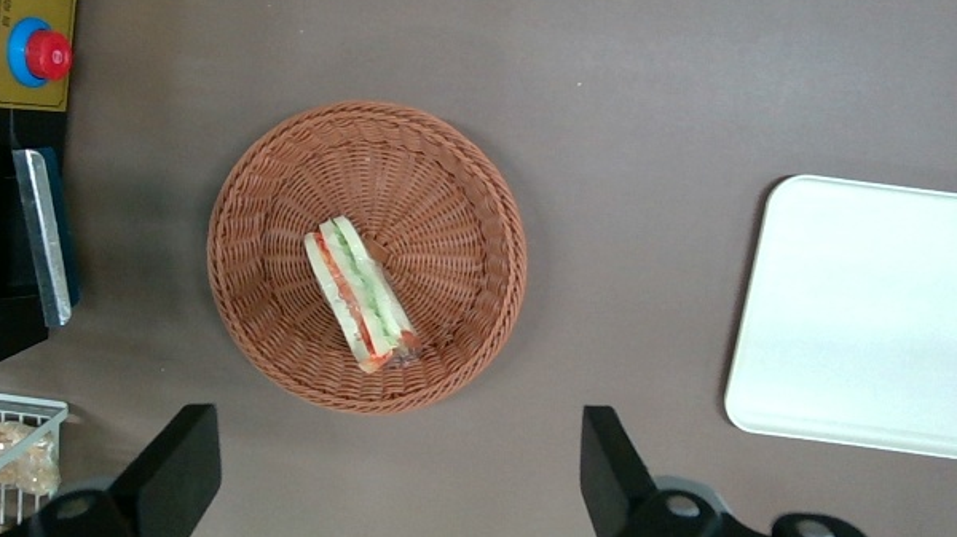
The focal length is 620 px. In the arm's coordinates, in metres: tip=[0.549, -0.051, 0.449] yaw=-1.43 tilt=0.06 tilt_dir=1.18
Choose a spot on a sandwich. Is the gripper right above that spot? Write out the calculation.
Sandwich: pixel (361, 297)
Spot straight below the gripper: (457, 209)
Error right in the image ≈ -0.081 m
Error up in the image ≈ -0.066 m
Image right, in the arm's axes = (cos(yaw), sin(yaw)) = (cos(-1.43), sin(-1.43)) = (0.140, -0.990)
Image up, in the arm's axes = (-sin(yaw), cos(yaw)) = (0.990, 0.140)
Move = error right · image right + error up · image up = -0.081 · (0.140, -0.990) + (-0.066) · (0.990, 0.140) = (-0.077, 0.071) m
Target = tip + move = (0.549, -0.051) + (-0.077, 0.071) = (0.472, 0.020) m
Distance to move = √((-0.077)² + 0.071²) = 0.105 m
Lined up (within 0.02 m)? 0.105 ≥ 0.02, so no
